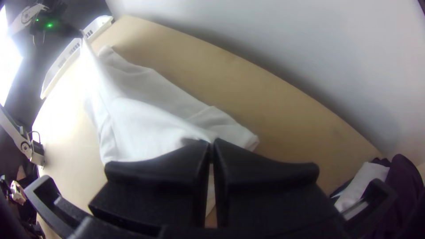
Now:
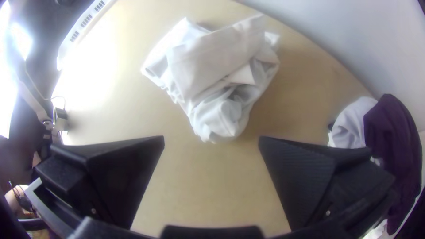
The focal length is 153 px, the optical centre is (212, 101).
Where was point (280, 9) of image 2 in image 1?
[271, 54]
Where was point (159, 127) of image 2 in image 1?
hidden
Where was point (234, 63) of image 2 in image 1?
hidden
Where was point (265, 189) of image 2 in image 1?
out of view
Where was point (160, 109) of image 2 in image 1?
hidden
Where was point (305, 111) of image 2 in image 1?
hidden
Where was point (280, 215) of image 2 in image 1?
out of view
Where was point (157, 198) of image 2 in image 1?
out of view
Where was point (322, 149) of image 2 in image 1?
on the gripper
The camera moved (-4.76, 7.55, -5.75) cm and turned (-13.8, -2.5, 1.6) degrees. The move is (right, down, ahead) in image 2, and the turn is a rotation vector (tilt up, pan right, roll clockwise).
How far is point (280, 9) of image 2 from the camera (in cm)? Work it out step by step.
In image 1: (271, 54)
Lens distortion: too large to triangulate
Depth by eye ≈ 40.8 cm
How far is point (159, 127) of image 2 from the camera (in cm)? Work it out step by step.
In image 1: hidden, so can't triangulate
Depth by eye ≈ 31.4 cm
